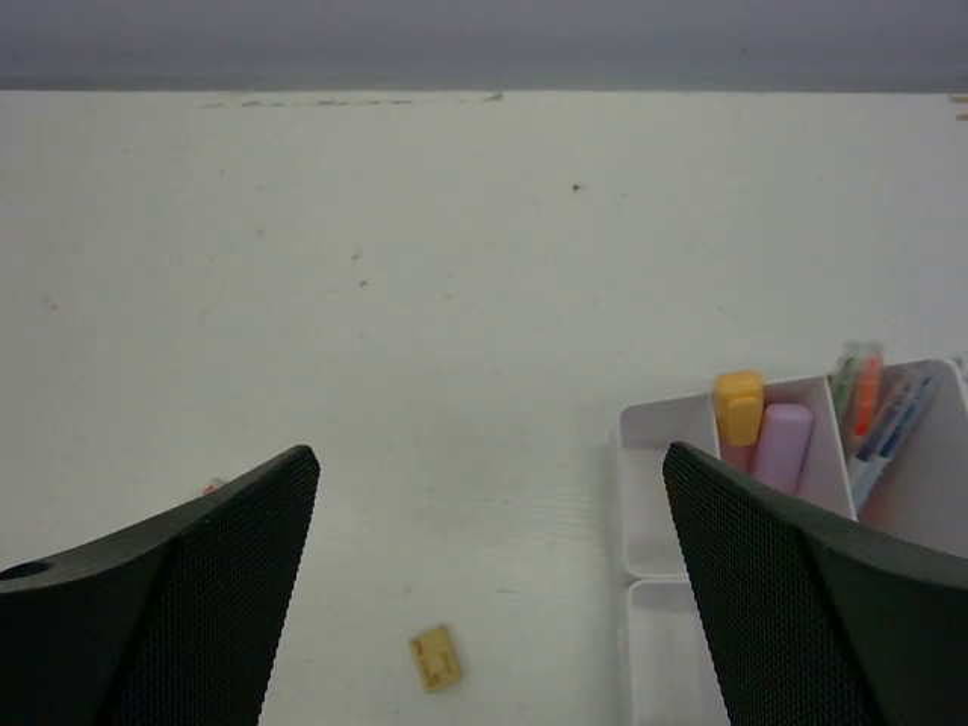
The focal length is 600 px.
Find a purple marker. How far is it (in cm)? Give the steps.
Location: (788, 422)
Edge pixels: (759, 441), (805, 451)
Size in pixels = sqrt((805 - 759)^2 + (451 - 441)^2) = 47 px
Real size: about 2.3 cm
Depth = focal length * real size / size in pixels = 600 * 2.3 / 47 = 29.4 cm
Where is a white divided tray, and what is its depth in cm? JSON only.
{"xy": [918, 502], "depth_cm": 28.6}
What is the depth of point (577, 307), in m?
0.443
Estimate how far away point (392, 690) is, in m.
0.355
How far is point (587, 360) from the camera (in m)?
0.427
